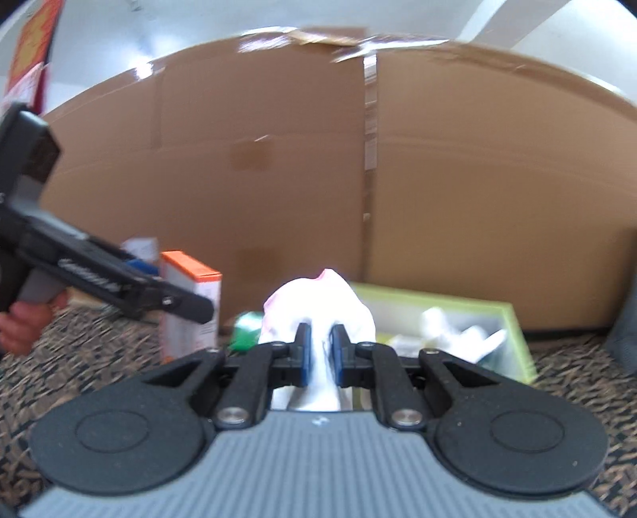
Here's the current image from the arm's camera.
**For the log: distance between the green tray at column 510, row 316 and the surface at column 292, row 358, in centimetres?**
Approximately 30.9 centimetres.

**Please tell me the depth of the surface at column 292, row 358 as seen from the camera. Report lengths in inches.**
Approximately 3.8 inches.

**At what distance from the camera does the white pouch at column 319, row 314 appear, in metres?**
Approximately 0.136 metres.

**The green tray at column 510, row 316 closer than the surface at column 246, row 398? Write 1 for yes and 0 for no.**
0

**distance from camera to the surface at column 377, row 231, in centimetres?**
Approximately 37.3 centimetres.

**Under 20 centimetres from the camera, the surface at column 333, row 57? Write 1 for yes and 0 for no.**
0

